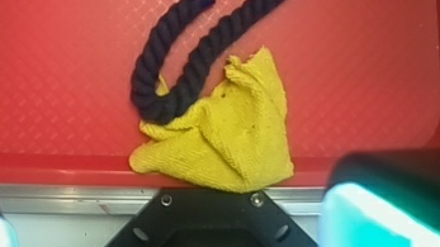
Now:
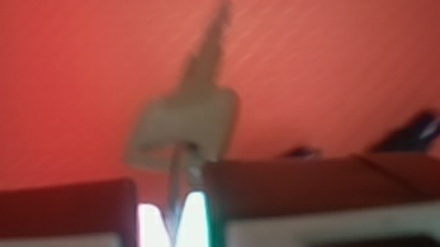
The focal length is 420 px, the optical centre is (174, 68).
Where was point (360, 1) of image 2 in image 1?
out of view
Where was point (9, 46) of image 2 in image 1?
out of view
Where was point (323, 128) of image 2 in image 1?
out of view
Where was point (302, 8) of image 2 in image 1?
out of view
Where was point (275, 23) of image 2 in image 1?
out of view
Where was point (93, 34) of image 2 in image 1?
out of view
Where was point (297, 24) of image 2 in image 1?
out of view
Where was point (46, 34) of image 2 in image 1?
out of view
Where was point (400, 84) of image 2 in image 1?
out of view
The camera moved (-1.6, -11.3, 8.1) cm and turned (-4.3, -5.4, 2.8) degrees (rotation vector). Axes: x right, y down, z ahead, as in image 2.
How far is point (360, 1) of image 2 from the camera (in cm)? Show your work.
Match in image 1: out of view, so can't triangulate
Depth ~ 20.3 cm
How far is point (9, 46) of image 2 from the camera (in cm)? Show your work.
Match in image 1: out of view, so can't triangulate
Depth ~ 22.0 cm
